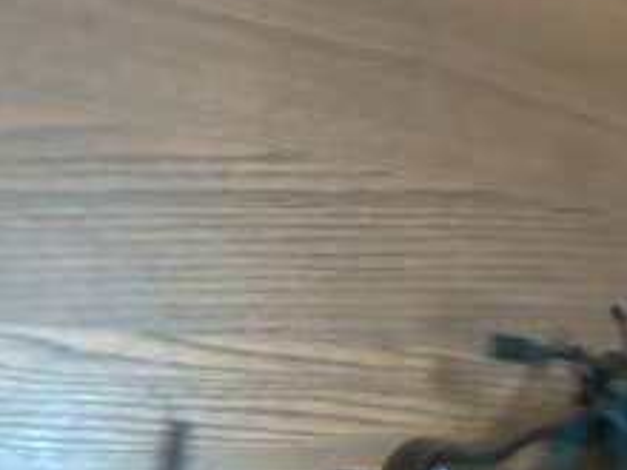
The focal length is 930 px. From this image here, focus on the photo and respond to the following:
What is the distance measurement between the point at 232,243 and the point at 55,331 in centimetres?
11.0

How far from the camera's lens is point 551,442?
581 mm

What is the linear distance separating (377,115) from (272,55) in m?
0.081

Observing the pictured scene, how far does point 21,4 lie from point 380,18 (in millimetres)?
253

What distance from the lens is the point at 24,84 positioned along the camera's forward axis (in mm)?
501

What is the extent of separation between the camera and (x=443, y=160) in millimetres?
635

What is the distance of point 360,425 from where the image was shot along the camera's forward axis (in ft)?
1.703

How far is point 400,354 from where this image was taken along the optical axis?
55.1 centimetres

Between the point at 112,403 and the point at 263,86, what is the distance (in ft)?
0.729

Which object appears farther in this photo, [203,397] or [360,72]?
[360,72]

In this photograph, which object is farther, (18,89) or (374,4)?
(374,4)

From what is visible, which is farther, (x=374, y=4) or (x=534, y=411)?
(x=374, y=4)

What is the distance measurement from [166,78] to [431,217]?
0.192 metres

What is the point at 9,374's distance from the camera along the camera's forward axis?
0.440 m

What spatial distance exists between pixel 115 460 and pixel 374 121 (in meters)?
0.283

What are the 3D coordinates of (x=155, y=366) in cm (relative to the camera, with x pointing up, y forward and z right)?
(-6.5, 47.5, -7.7)

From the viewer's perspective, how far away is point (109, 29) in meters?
0.542

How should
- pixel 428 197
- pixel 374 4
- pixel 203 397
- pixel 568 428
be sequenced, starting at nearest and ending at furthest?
pixel 203 397 < pixel 568 428 < pixel 428 197 < pixel 374 4

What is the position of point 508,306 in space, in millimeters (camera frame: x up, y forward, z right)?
(-47, 611, 131)

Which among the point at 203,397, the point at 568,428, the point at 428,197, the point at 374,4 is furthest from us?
the point at 374,4

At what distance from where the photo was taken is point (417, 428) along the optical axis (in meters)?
0.536

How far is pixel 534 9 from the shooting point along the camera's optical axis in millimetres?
765

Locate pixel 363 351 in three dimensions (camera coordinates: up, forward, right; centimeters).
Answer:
(-6.7, 53.9, 3.0)
